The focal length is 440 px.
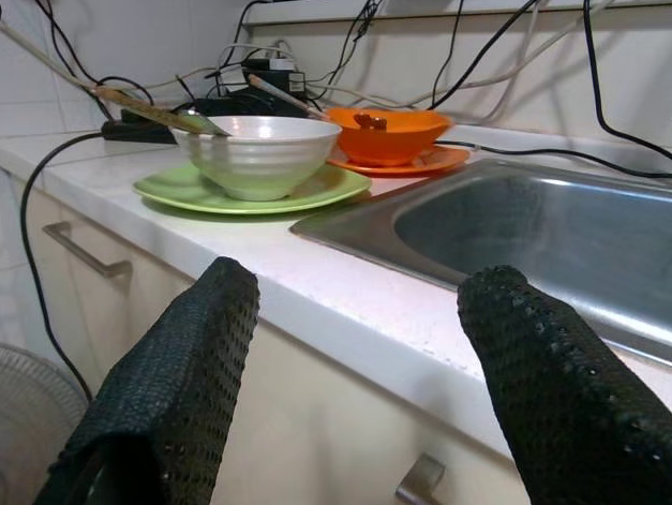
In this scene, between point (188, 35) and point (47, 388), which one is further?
point (188, 35)

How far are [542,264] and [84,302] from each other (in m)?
0.65

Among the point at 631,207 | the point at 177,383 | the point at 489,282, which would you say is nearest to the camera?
the point at 177,383

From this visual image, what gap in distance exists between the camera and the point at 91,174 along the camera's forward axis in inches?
20.73

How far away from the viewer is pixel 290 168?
0.37 meters

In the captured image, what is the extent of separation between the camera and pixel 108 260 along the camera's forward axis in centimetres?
49.2

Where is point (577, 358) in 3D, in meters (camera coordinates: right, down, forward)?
(0.037, 0.016, 0.065)

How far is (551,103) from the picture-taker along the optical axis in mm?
627

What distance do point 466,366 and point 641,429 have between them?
0.15 m

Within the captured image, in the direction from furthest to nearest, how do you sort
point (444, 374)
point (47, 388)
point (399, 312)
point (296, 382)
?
point (47, 388), point (296, 382), point (399, 312), point (444, 374)

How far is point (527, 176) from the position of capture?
56.0cm

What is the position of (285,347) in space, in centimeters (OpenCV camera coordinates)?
(-3.6, 6.7, 30.5)

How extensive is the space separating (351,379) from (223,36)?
3.023ft

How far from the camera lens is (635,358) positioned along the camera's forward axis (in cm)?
21.1

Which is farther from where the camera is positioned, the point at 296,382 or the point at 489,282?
the point at 296,382

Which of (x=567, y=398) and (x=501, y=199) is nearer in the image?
(x=567, y=398)

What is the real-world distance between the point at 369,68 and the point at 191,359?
837 mm

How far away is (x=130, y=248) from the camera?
0.43 m

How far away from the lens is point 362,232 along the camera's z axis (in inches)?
13.79

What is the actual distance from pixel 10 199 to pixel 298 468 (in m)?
0.73

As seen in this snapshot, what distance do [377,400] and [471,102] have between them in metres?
0.59

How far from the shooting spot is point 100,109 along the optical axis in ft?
2.68

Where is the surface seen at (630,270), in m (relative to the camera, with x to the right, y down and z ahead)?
(0.362, 0.022, 0.523)
